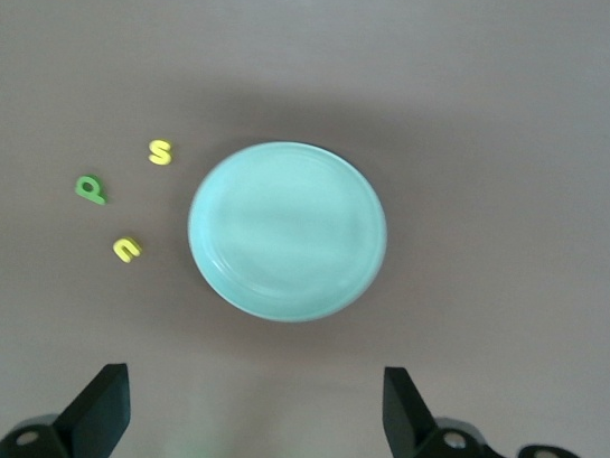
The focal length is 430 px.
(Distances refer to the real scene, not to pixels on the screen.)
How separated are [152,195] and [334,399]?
334 mm

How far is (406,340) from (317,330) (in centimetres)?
10.6

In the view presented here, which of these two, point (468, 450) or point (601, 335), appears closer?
point (468, 450)

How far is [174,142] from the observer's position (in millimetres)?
428

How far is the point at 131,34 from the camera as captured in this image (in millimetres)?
389

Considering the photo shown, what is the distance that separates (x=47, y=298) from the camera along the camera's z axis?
50.1cm

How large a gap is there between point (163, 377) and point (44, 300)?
6.77 inches

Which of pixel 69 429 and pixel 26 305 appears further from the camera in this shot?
pixel 26 305

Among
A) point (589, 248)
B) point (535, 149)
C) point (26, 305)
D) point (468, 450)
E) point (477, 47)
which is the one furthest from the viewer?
point (26, 305)

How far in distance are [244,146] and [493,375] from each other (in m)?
0.400

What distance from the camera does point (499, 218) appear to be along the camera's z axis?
1.489ft

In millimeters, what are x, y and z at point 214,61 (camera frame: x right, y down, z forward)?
(-85, -157, 398)

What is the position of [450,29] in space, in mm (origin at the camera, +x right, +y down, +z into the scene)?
(130, -178, 385)

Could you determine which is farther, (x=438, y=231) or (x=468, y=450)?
(x=438, y=231)

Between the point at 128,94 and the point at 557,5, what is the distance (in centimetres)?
39.8

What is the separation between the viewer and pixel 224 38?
390 millimetres

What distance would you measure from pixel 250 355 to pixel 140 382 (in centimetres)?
15.0

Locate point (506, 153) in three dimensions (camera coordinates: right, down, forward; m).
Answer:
(0.197, -0.074, 0.427)

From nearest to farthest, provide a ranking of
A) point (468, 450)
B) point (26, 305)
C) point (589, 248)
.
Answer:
point (468, 450), point (589, 248), point (26, 305)

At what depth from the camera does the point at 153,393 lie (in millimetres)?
554

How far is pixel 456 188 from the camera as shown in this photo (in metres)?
0.442

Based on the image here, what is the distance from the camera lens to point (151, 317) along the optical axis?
0.509 metres

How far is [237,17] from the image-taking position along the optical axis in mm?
383
